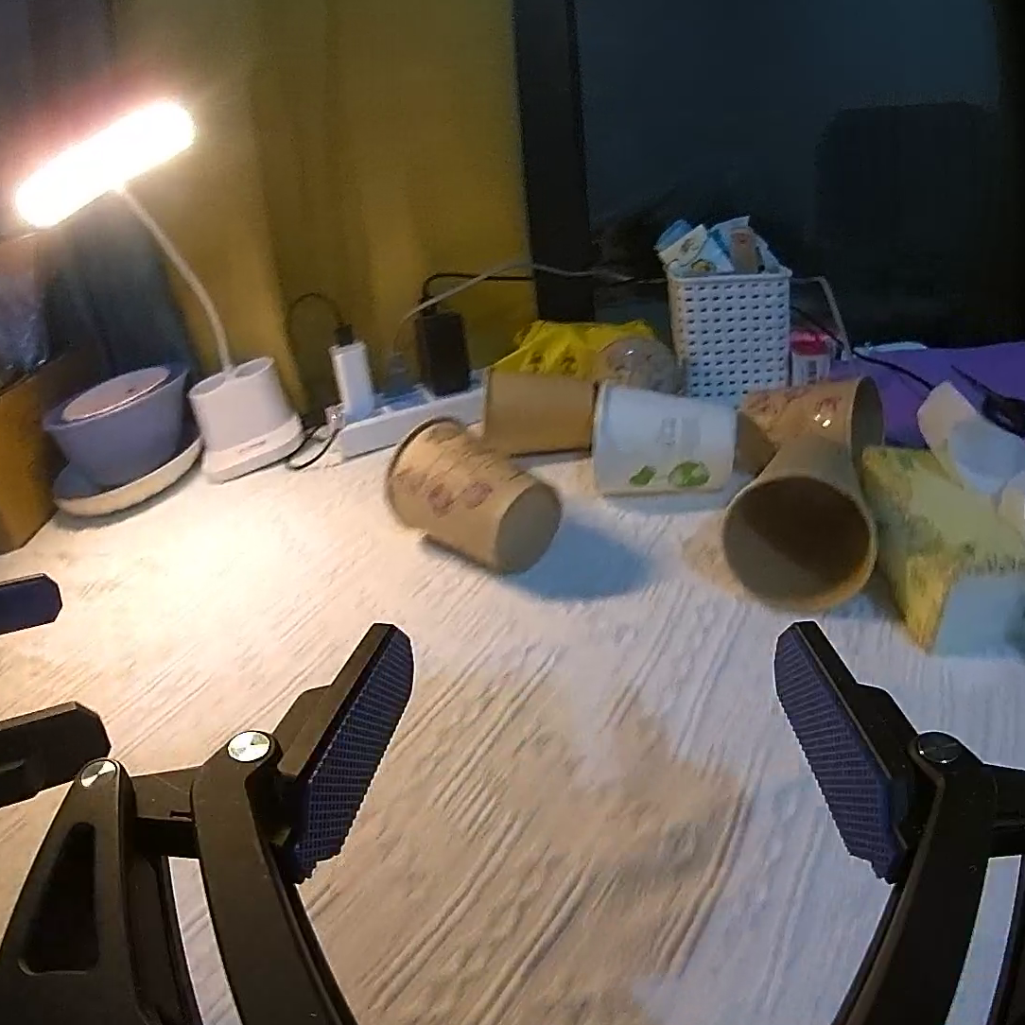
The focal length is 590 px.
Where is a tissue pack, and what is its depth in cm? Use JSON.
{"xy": [946, 549], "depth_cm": 22.2}
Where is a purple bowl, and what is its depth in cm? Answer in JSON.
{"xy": [119, 420], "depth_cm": 37.2}
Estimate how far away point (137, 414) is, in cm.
38.6
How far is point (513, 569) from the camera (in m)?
0.31
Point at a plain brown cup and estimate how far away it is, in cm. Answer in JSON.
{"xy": [541, 411], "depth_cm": 41.0}
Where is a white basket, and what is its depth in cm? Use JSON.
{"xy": [727, 330], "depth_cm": 45.7}
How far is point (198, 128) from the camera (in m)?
0.34
